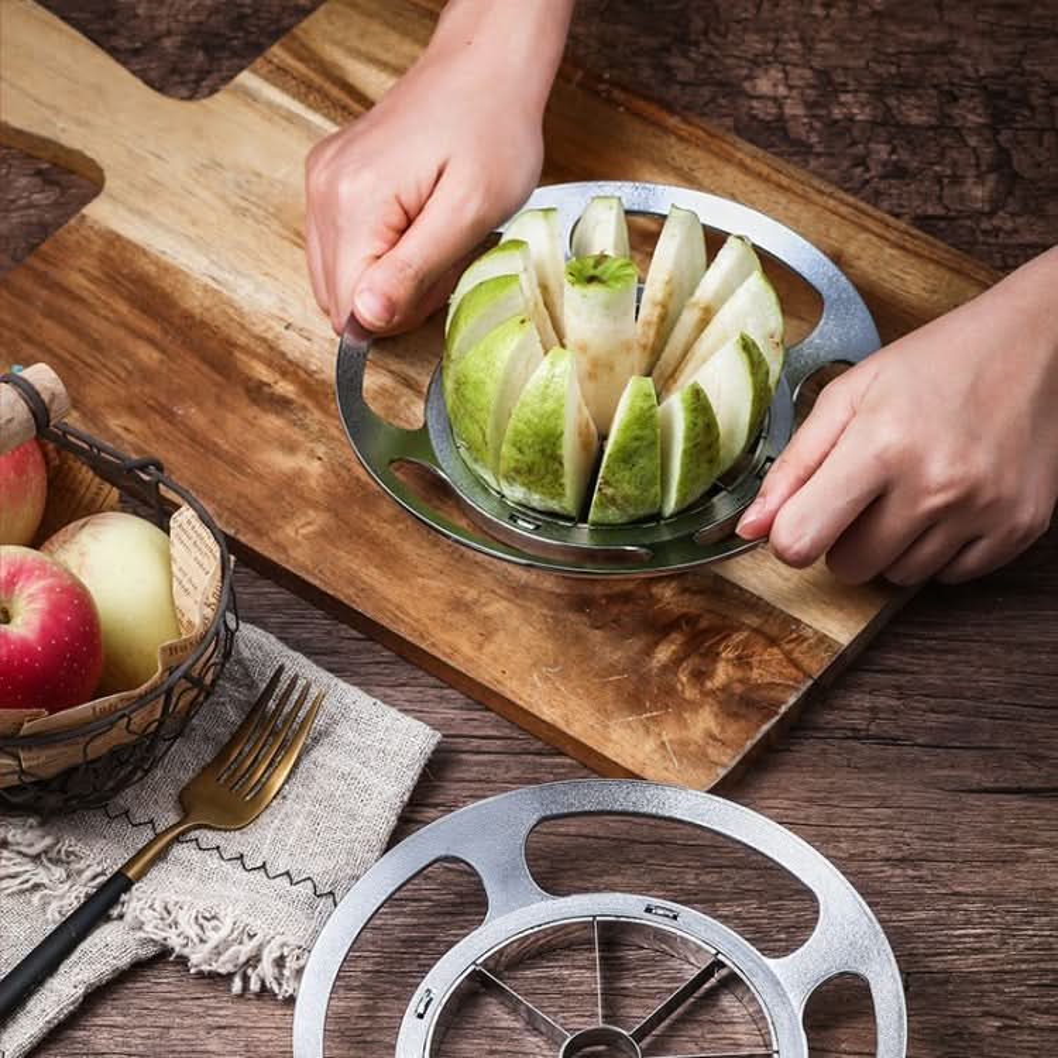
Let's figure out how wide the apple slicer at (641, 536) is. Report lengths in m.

0.181

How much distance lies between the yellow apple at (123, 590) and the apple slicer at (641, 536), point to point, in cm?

18.5

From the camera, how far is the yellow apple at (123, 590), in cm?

91.6

